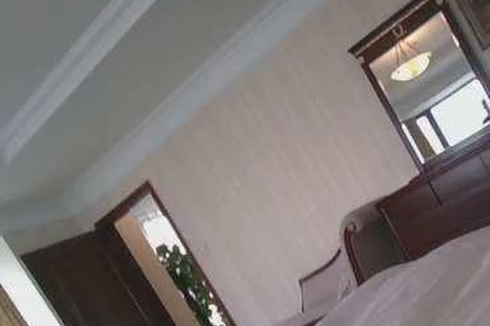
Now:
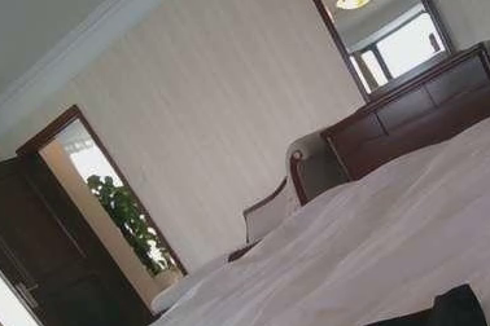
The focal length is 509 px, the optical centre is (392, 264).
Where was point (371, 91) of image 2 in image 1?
[425, 160]
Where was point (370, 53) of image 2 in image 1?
[424, 119]
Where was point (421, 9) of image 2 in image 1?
[474, 76]
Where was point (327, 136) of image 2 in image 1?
[381, 207]
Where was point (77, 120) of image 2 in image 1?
[148, 195]
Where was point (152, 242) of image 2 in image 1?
[213, 307]
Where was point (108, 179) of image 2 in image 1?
[175, 247]
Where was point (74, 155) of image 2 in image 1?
[145, 226]
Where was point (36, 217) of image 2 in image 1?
[108, 286]
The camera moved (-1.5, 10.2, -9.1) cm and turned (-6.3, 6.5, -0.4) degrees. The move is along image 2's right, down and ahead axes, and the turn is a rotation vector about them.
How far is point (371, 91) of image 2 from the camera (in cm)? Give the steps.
Match in image 1: (425, 160)
Lens distortion: small
Corrected for the turn = (425, 160) rotated by (6.3, -6.5, 0.4) degrees = (368, 100)
Parallax in y = 100 - 91 = 9 px, too small to triangulate
Estimated depth ≈ 352.4 cm
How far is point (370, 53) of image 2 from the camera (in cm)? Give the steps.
Match in image 1: (424, 119)
Lens distortion: small
Corrected for the turn = (424, 119) rotated by (6.3, -6.5, 0.4) degrees = (368, 56)
Parallax in y = 56 - 53 = 3 px, too small to triangulate
Estimated depth ≈ 343.4 cm
